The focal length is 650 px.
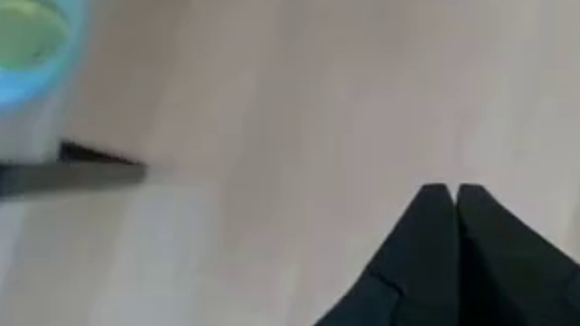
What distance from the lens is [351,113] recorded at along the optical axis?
35.2 centimetres

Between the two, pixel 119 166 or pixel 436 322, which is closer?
pixel 436 322

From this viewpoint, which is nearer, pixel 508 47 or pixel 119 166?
pixel 119 166

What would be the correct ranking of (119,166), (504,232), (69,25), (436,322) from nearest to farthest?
(436,322) < (504,232) < (69,25) < (119,166)

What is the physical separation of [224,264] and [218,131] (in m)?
0.07

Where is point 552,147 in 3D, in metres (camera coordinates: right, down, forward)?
(0.148, -0.008, 0.351)

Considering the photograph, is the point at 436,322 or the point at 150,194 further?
the point at 150,194

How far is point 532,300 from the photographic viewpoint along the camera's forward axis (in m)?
0.07

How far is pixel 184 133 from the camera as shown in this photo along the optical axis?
35.2 cm

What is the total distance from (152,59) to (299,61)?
0.08 meters

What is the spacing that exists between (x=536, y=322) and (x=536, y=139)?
1.029 feet

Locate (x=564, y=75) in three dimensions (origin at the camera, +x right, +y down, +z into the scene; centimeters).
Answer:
(15.7, -5.0, 35.2)

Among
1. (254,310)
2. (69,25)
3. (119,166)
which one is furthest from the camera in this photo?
(254,310)

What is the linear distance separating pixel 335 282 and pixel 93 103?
157mm

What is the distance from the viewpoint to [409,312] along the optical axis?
6.4 cm

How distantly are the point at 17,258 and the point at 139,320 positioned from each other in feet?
0.23

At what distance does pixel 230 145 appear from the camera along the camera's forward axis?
0.35 metres

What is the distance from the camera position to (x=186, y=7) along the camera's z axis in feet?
1.16

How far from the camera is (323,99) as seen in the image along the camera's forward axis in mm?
352

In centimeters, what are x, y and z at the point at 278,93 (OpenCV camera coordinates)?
(-0.5, -3.8, 35.2)

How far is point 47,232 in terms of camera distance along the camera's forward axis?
351 millimetres

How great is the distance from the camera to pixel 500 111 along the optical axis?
352mm

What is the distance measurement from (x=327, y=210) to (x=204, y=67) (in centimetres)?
10.0
